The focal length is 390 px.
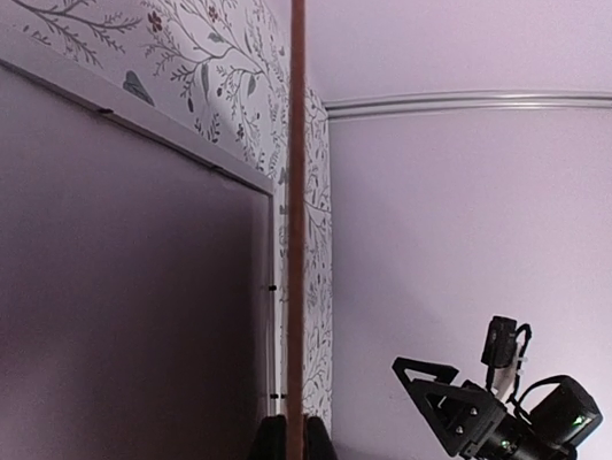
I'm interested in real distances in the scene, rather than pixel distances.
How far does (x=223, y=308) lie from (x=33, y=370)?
0.558 ft

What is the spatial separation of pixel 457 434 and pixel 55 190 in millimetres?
355

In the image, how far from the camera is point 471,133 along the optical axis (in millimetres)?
722

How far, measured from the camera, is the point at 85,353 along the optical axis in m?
0.143

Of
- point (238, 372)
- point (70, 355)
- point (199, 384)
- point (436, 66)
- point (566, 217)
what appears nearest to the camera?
point (70, 355)

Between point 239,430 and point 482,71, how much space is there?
2.206 feet

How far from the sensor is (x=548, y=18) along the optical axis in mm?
441

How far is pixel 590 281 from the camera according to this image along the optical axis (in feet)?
2.054

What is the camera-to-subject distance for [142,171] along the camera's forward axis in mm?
192

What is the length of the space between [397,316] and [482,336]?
170 millimetres

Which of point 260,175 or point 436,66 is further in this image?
point 436,66

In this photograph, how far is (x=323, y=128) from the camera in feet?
2.265

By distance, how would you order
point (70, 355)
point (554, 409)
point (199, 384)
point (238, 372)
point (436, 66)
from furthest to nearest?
point (436, 66) > point (554, 409) > point (238, 372) > point (199, 384) > point (70, 355)

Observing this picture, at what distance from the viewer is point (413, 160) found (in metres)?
0.744

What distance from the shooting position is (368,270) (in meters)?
0.733

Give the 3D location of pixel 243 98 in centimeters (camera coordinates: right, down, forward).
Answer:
(-5.6, -12.0, 34.2)

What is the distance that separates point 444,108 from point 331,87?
23.5cm

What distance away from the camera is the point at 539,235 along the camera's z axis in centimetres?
66.5

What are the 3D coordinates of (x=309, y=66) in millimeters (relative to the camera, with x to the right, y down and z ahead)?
(7, -269, 608)

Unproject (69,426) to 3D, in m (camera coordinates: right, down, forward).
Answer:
(-0.097, 0.081, 0.127)

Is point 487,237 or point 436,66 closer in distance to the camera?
point 436,66

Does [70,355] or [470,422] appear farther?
[470,422]

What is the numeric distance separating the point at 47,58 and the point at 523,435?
489 millimetres
